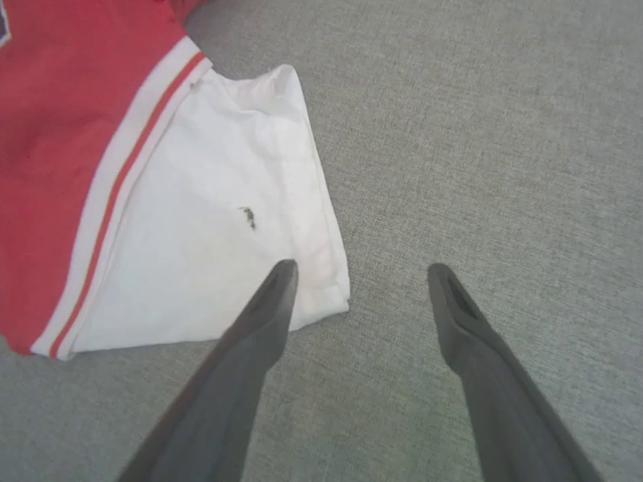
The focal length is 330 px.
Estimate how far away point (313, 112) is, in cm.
16.3
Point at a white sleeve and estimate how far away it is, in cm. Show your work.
Pixel: (203, 201)
Opposite edges: (186, 95), (211, 339)
Apparent size = √((211 - 186)² + (339 - 95)²) = 245 px
True size ≈ 11.5 cm
Depth = focal length × true size / apparent size = 330 × 11.5 / 245 = 15.5 cm
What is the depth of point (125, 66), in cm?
14.4
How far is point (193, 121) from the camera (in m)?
0.155
